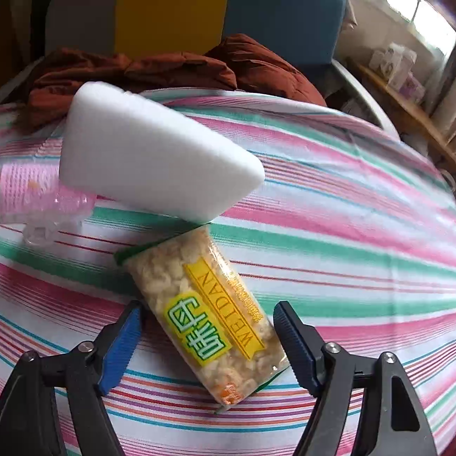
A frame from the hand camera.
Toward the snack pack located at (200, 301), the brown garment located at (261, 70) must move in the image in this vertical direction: down.
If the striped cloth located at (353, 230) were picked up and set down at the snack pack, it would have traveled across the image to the left.
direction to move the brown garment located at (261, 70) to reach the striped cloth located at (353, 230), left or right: right
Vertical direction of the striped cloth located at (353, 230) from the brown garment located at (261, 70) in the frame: down
